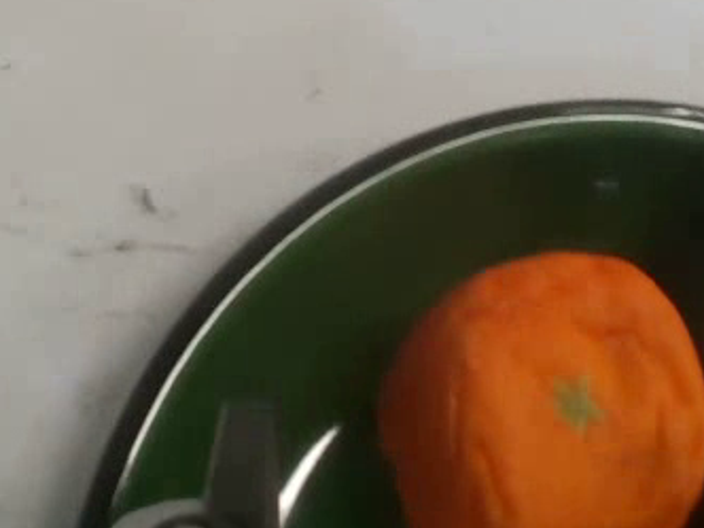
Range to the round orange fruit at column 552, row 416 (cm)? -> About 22.8 cm.
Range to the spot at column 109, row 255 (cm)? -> About 27.3 cm.
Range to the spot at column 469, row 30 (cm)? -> About 30.6 cm.
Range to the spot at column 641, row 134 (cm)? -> About 27.1 cm.
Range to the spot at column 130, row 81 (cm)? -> About 28.7 cm.
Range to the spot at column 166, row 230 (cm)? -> About 27.7 cm.
